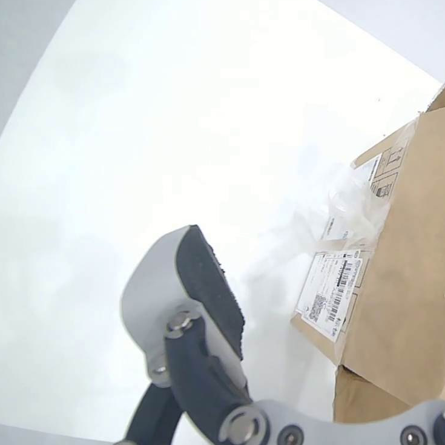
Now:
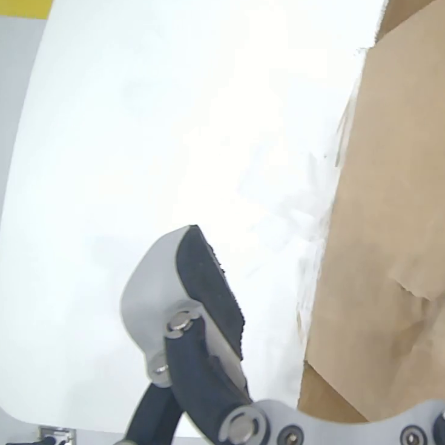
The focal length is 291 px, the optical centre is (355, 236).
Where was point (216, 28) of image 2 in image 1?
[261, 45]
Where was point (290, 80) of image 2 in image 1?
[319, 109]
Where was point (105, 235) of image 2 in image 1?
[106, 218]
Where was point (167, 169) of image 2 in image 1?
[188, 164]
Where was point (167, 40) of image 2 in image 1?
[212, 42]
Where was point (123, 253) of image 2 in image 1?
[123, 240]
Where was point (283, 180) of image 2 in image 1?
[298, 197]
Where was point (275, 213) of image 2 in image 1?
[286, 226]
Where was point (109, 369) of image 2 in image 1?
[80, 365]
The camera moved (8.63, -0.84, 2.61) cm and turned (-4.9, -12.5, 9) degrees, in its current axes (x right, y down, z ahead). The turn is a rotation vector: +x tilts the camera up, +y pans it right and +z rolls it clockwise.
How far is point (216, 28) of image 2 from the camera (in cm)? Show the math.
Match in image 1: (261, 45)
Lens distortion: too large to triangulate
Estimated depth ~ 33.6 cm
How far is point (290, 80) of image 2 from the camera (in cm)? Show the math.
Match in image 1: (319, 109)
Lens distortion: small
With the camera's turn undone = (319, 109) rotated by (4.9, 12.5, -9) degrees = (360, 82)
Parallax in x = 360 - 290 = 70 px
Pixels from centre = 360 - 355 = 5 px
Depth = (focal length * move right - pixels from centre * move ahead) / parallax = (291 * 8.63 - 5 * 2.61) / 70 = (2511.33 - 13.05) / 70 = 2498.28 / 70 = 35.7 cm
